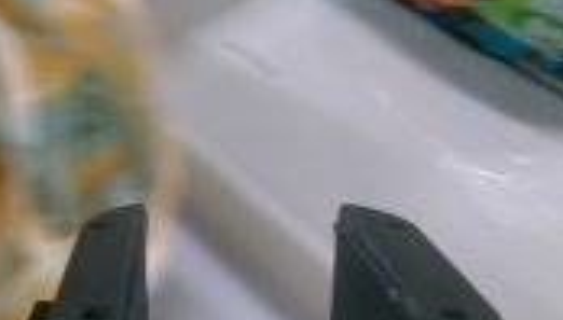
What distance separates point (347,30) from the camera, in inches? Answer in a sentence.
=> Measured from the camera, point (347,30) is 13 in away.
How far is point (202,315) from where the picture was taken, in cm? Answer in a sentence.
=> The camera sees point (202,315) at a depth of 23 cm.
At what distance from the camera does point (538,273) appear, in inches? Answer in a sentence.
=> Point (538,273) is at a depth of 9 in.
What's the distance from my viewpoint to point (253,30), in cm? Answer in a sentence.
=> From the lens, point (253,30) is about 33 cm away.
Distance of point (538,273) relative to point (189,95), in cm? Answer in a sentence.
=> The distance of point (189,95) from point (538,273) is about 15 cm.
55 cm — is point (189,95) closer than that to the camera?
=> Yes
